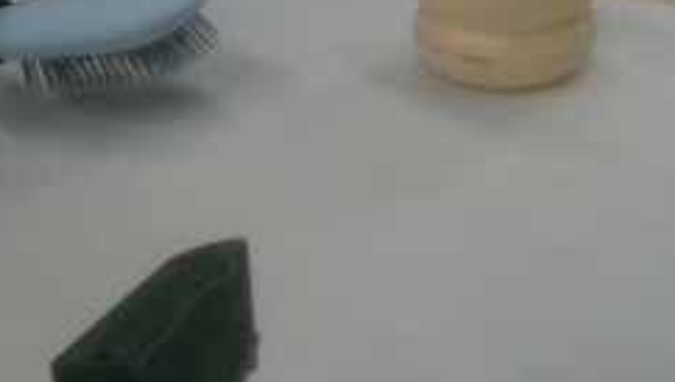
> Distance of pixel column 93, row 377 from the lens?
2.6 inches
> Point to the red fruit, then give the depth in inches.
The camera can't see the red fruit from here.
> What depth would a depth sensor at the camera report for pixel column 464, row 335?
7.6 inches
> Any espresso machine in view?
no
